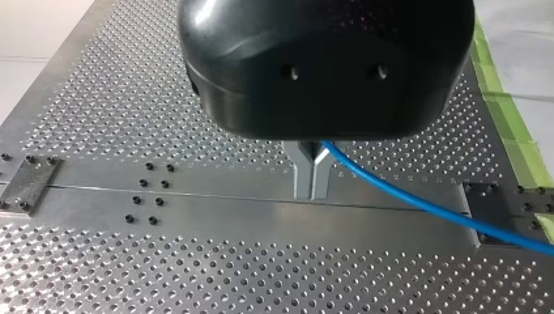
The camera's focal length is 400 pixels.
The distance between the lens and pixel (310, 224) is 0.52 meters.
Straight-line distance, pixel (490, 199) to pixel (80, 77): 0.69 meters.
The photo places pixel (490, 199) at a depth of 0.55 meters.
The camera sees pixel (225, 192) at a depth of 0.55 meters.
The distance separating pixel (103, 123) and pixel (218, 152) is roughly 0.20 meters.
